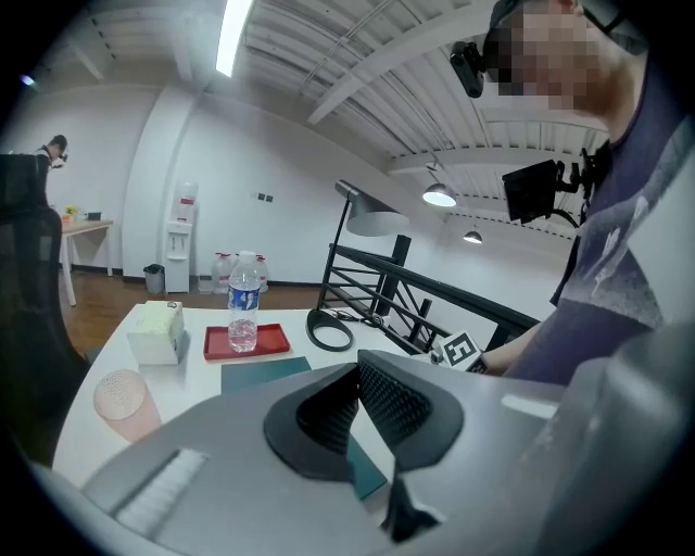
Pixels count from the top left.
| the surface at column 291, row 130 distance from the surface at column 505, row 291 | 5.53 meters |
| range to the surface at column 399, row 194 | 3.41 meters |
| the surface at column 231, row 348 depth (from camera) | 0.31 meters |
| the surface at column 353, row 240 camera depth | 3.14 meters |
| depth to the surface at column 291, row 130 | 1.95 meters |
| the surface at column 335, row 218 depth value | 2.80 meters |
